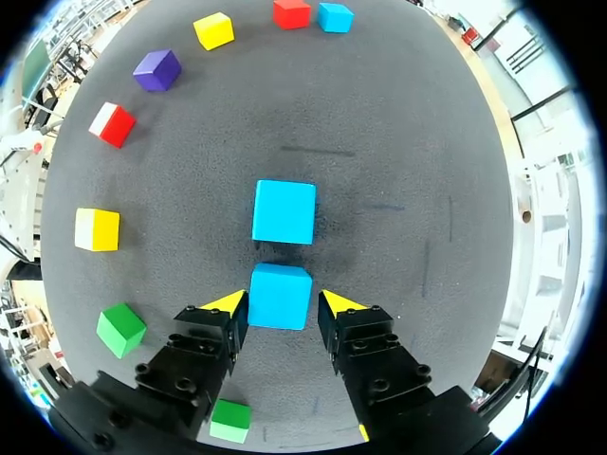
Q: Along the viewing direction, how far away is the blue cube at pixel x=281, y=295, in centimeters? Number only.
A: 9.4
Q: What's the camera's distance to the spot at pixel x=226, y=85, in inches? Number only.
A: 5.2
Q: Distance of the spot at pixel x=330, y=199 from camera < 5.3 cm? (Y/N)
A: N
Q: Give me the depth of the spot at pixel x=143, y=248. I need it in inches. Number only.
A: 4.7
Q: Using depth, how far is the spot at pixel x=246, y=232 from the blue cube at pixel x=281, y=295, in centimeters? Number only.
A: 4.8
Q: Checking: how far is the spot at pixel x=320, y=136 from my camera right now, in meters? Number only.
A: 0.132
